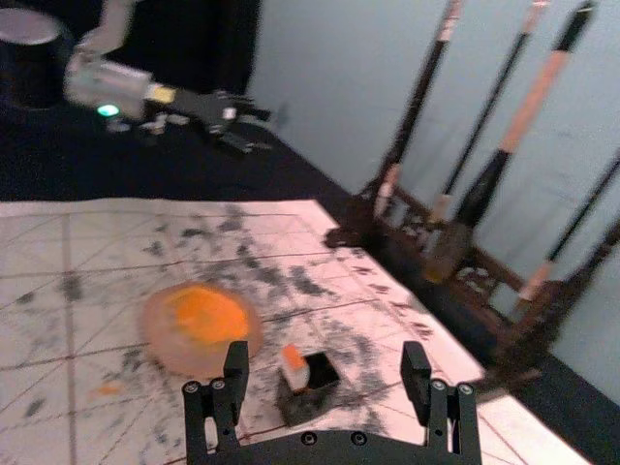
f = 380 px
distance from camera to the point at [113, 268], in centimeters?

36.3 centimeters

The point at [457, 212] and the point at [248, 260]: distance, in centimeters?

22.9 centimeters

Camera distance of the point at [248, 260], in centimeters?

43.6 centimeters

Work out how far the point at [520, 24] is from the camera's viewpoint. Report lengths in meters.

0.454 meters

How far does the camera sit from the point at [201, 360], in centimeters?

29.1 centimeters

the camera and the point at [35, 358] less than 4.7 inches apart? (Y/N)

N

